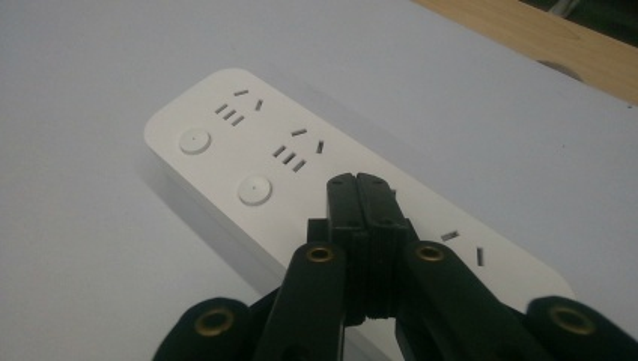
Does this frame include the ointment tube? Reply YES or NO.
NO.

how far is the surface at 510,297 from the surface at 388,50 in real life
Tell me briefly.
I'd say 182 millimeters.

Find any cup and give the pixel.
I don't see any cup in this image.

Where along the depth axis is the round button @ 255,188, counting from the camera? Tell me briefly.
The camera is 143 millimeters from the round button @ 255,188.

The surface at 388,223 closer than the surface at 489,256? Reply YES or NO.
YES.

